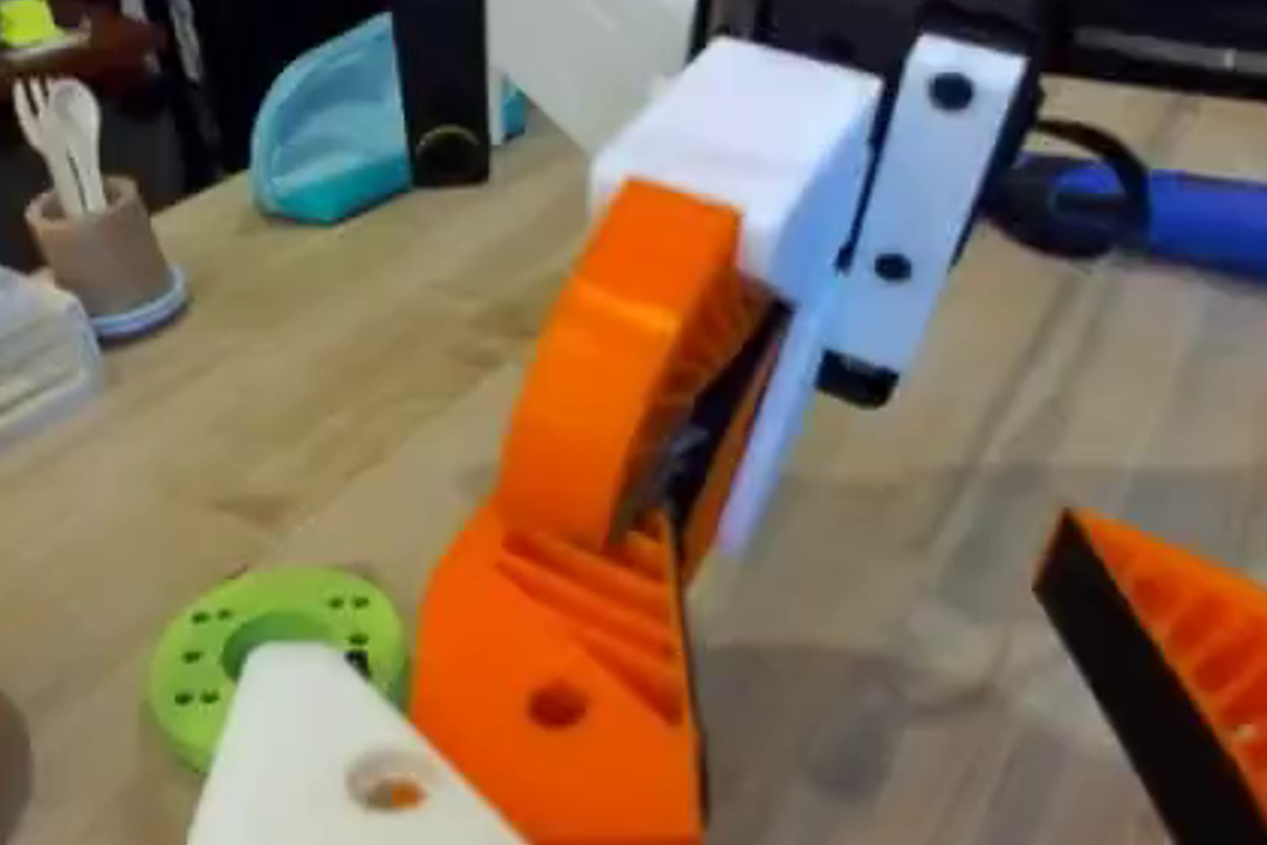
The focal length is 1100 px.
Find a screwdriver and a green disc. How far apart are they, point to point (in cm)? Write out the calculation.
Screwdriver: pixel (1265, 233), depth: about 55.1 cm
Green disc: pixel (300, 602), depth: about 39.8 cm
Difference in the image plane: about 48.4 cm
Depth difference = 55.1 - 39.8 = 15.3 cm
Total distance = sqrt(difference in the image plane^2 + depth difference^2) = sqrt(48.4^2 + 15.3^2) = 50.8 cm
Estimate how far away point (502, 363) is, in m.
0.557
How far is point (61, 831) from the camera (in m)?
0.348
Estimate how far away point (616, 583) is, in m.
0.145
